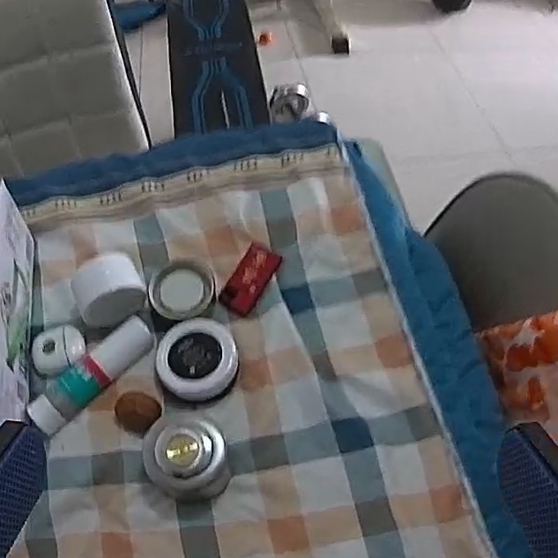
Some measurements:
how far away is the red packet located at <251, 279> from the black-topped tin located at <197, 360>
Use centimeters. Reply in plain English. They're about 9.6 cm apart.
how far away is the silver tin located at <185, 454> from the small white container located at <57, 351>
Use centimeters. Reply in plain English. They're about 16.3 cm apart.
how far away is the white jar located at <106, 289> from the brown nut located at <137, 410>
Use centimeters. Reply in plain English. They're about 10.8 cm apart.
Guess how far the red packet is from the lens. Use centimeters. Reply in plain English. That's 50.5 cm.
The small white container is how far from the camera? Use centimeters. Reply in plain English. Maybe 46.8 cm.
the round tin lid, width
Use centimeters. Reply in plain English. It measures about 6.2 cm.
